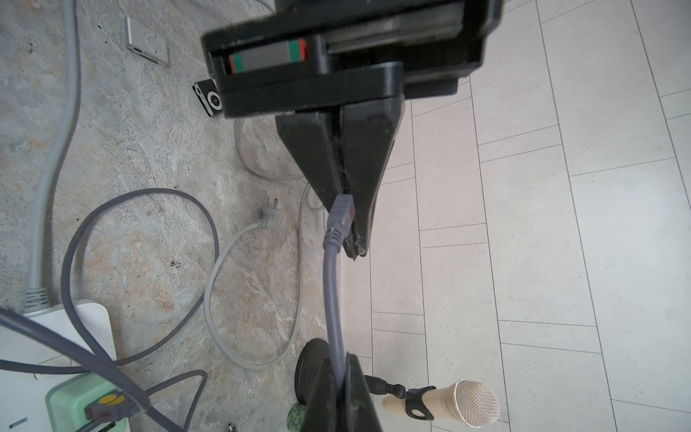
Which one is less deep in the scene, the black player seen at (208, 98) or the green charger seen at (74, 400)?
The green charger
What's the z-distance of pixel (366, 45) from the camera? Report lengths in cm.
8.0cm
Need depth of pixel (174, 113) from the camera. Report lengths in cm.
31.5cm
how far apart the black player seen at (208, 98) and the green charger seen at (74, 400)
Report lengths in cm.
34.1cm
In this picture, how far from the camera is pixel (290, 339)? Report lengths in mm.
441mm
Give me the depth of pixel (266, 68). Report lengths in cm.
8.8cm
